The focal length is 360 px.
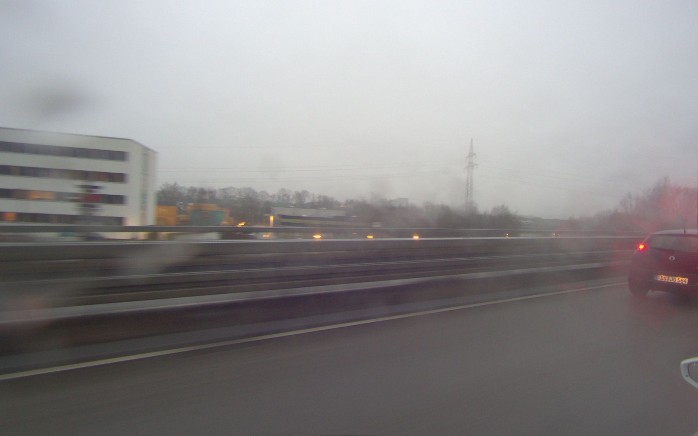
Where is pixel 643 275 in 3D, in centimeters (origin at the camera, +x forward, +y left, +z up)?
(635, -518, -94)

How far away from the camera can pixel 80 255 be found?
4.56m

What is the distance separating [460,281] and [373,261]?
96.3 inches

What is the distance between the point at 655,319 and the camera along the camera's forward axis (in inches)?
240

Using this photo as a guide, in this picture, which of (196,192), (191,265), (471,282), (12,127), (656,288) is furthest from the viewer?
(12,127)

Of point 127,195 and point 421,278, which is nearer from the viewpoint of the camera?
point 421,278

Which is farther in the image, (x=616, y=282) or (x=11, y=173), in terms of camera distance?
(x=11, y=173)

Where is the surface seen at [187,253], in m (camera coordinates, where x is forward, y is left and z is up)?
(5.25, 2.41, -0.47)

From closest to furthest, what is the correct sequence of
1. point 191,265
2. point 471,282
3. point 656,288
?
1. point 191,265
2. point 656,288
3. point 471,282

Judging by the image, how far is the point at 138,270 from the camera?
5264 mm

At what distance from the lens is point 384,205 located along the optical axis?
54705 millimetres

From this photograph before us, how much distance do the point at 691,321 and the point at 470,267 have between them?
11.8 ft

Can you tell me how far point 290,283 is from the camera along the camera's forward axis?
19.0 feet

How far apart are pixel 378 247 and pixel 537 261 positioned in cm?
490

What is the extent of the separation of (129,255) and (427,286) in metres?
5.43

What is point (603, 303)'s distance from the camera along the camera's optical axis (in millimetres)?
6747

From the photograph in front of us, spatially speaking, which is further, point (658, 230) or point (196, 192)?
point (196, 192)

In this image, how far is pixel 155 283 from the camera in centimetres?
493

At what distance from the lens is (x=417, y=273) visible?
7191mm

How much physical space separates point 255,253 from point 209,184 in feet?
158

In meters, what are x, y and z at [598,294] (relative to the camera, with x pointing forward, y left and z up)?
(5.94, -4.10, -1.18)

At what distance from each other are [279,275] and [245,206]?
60.1m

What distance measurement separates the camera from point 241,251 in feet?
18.3
